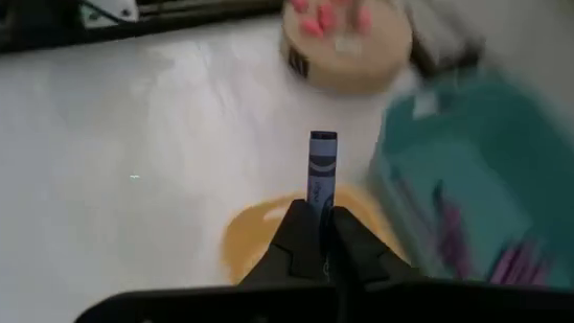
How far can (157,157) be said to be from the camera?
0.290 m

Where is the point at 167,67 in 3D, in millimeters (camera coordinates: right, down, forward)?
(-120, -95, 340)

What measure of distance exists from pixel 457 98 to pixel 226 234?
0.223 m

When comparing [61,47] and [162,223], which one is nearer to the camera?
[162,223]

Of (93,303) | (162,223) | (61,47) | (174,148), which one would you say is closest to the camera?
(93,303)

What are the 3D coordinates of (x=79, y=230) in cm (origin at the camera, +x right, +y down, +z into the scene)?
(-15.5, 5.2, 25.1)

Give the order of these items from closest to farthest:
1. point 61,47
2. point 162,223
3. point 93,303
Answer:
point 93,303 → point 162,223 → point 61,47

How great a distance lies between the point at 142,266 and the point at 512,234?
0.308 m

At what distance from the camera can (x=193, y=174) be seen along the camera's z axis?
28.8 centimetres

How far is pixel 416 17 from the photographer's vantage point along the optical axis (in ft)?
1.408

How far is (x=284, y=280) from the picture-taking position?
6.0 centimetres

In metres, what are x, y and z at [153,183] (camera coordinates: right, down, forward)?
(-0.110, 0.018, 0.278)

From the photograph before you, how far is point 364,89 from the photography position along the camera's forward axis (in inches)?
13.78

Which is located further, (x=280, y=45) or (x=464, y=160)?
(x=280, y=45)

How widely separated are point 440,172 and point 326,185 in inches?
9.63

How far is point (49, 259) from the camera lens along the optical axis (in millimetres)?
238

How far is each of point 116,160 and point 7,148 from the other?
0.283ft

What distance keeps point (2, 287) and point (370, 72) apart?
0.341m

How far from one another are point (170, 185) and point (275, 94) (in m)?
0.137

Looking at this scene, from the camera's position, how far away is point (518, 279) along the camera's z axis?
10.48 inches

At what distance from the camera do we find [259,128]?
32.2cm

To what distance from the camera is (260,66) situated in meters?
0.359

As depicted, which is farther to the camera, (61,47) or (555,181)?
(61,47)
